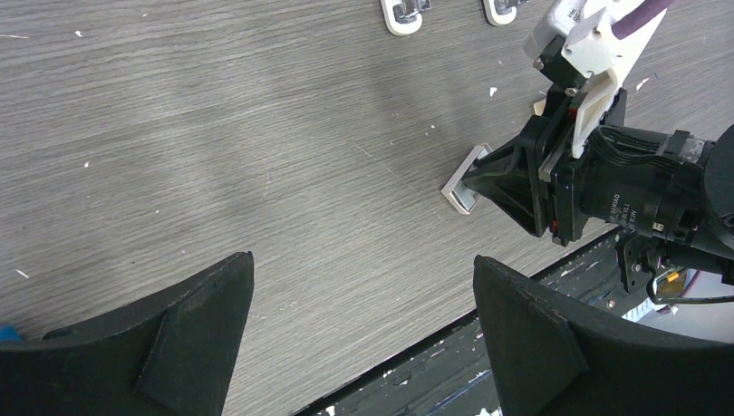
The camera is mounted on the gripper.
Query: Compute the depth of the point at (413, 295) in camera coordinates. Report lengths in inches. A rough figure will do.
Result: 13
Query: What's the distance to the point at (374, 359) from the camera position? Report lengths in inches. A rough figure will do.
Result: 13
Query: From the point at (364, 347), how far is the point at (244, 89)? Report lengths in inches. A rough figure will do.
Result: 9
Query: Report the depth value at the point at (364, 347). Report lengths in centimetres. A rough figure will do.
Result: 32
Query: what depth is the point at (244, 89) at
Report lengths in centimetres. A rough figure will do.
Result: 26
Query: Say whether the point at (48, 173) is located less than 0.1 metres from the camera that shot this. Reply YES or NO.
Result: NO
